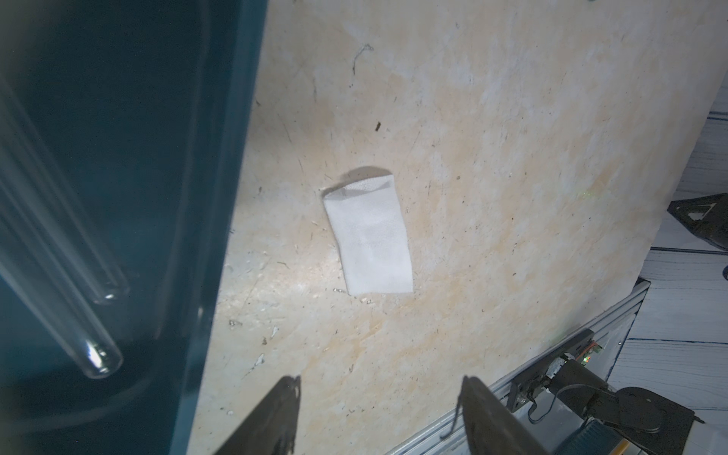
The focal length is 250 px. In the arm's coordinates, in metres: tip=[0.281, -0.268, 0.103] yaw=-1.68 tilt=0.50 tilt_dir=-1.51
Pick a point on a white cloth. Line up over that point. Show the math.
White cloth: pixel (362, 206)
Going straight down, the gripper lands at: (309, 276)
Gap right in the picture ≈ 0.036 m
Gap up in the picture ≈ 0.041 m
Picture right, in the arm's axes = (cos(yaw), sin(yaw)) = (cos(-1.68), sin(-1.68)) = (-0.109, -0.994)
Picture up, in the arm's axes = (-sin(yaw), cos(yaw)) = (0.994, -0.109)
Move = gap right × picture right + gap up × picture up = 0.036 × (-0.109, -0.994) + 0.041 × (0.994, -0.109) = (0.037, -0.040) m
Target = tip + move = (0.281, -0.268) + (0.037, -0.040) = (0.318, -0.308) m
Distance to move = √(0.037² + (-0.040)²) = 0.054 m
Already lined up (within 0.02 m)? 0.054 ≥ 0.02, so no
